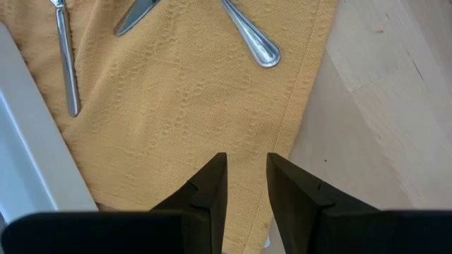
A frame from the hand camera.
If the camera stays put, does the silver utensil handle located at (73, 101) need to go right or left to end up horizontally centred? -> right
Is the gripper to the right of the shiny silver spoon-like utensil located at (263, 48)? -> no
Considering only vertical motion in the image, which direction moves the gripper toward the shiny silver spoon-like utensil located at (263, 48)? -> up
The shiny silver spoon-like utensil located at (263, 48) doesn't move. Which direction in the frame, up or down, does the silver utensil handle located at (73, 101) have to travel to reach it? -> up
